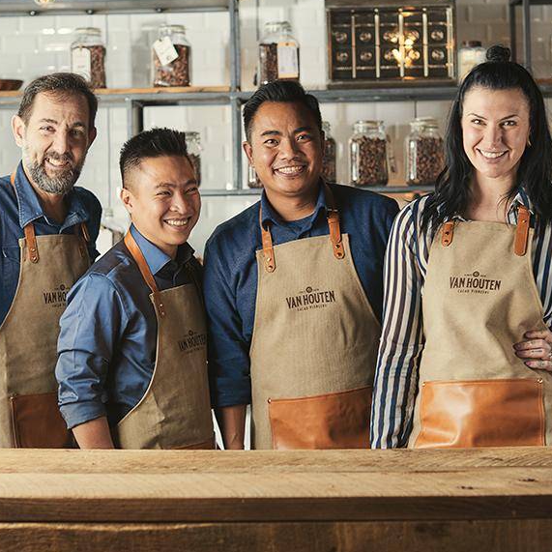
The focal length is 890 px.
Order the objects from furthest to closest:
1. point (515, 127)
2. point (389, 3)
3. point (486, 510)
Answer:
point (389, 3)
point (515, 127)
point (486, 510)

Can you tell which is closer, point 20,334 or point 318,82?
point 20,334

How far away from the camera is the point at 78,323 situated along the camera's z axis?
198 centimetres

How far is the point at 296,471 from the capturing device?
3.69ft

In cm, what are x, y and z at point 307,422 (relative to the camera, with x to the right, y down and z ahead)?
(8, 37, 222)

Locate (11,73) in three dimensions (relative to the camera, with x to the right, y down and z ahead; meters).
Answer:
(-1.30, -0.99, 4.34)

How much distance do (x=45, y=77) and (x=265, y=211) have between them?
649 millimetres

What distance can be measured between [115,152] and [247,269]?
2221 mm

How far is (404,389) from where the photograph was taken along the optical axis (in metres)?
2.05

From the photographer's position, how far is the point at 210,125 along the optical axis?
432 centimetres

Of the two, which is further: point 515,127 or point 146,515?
point 515,127

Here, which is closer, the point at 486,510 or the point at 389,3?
the point at 486,510

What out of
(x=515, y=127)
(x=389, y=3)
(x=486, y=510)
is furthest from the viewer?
(x=389, y=3)

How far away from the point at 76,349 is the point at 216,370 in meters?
0.46

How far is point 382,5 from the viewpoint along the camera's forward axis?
3.89 m

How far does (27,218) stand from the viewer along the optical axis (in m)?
2.17

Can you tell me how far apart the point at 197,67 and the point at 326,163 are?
0.92 meters

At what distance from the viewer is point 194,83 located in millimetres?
4273

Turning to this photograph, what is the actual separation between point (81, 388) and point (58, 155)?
0.60 m

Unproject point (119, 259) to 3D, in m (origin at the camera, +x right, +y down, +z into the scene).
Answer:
(-0.37, -0.04, 2.08)

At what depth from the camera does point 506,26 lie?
4239 mm

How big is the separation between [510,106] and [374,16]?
2071mm

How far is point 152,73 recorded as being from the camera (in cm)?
404
